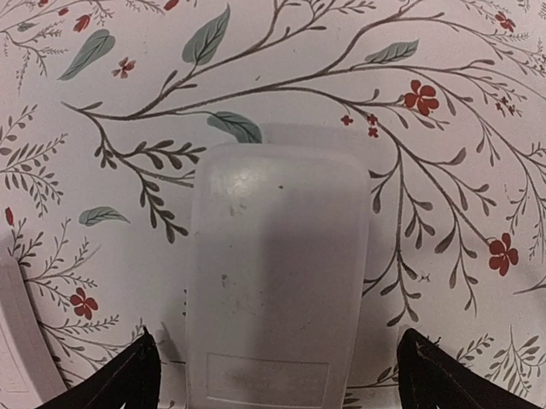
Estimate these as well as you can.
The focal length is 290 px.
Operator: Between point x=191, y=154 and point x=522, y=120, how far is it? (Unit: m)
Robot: 0.150 m
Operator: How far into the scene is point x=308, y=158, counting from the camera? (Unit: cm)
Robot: It's about 8.4 cm away.
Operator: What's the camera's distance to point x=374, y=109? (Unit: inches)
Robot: I'd estimate 4.0 in.
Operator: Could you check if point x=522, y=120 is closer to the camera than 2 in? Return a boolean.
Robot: false
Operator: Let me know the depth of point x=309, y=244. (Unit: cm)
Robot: It's about 8.1 cm away.
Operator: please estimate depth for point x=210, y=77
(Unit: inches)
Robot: Maybe 4.1 in.
